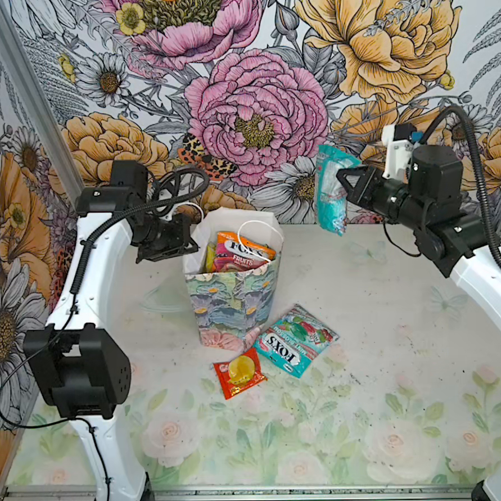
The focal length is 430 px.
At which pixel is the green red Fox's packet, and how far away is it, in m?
(294, 342), 0.968 m
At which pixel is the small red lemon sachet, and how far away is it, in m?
(236, 375), 0.939 m
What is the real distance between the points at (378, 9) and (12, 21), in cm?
72.4
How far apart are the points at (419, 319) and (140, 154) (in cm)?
81.7
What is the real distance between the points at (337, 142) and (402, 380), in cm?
58.6
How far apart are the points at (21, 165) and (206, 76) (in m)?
0.447
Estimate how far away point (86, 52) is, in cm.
89.6
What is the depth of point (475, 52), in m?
0.902
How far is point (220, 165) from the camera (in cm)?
111.4
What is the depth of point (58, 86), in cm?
95.3
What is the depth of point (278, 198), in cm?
120.1
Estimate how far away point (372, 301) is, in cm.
108.9
